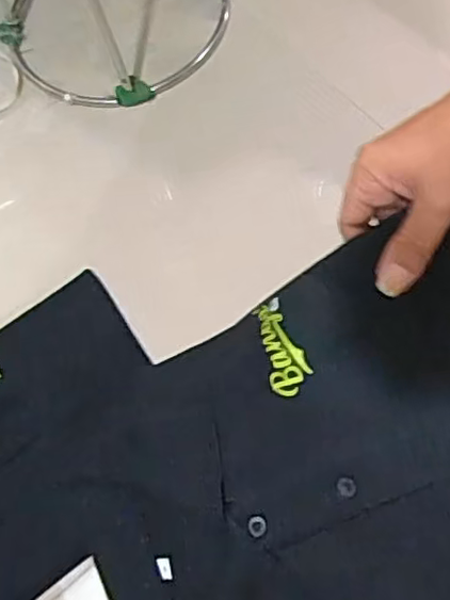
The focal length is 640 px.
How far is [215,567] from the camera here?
48.8 cm

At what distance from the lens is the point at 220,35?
0.91 meters

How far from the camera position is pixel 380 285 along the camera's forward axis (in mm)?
392

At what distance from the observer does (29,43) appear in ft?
3.06

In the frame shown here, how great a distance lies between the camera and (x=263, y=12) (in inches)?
36.67

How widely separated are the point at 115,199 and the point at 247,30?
0.33m

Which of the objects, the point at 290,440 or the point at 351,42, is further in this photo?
the point at 351,42

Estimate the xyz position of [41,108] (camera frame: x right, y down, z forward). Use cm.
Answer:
(-26.7, -27.9, 90.3)

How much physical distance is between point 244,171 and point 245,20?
264 millimetres

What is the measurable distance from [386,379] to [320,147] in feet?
1.65

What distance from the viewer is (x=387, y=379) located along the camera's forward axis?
422 millimetres

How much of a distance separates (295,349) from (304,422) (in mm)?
46

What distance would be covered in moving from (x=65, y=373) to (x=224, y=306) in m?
0.20

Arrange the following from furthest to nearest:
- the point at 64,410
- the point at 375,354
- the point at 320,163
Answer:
the point at 320,163, the point at 64,410, the point at 375,354

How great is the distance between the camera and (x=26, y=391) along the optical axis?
77.1cm

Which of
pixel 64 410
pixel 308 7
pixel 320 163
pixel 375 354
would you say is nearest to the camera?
pixel 375 354

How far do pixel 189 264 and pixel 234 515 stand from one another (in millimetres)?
385

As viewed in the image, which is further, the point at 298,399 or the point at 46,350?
the point at 46,350

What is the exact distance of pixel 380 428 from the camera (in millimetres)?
427

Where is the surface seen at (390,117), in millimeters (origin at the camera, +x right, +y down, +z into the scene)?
(231, -253, 854)

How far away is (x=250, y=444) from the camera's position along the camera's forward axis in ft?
1.52

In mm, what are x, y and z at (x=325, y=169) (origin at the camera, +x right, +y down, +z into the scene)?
(135, -175, 840)

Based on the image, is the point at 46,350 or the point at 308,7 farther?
the point at 308,7
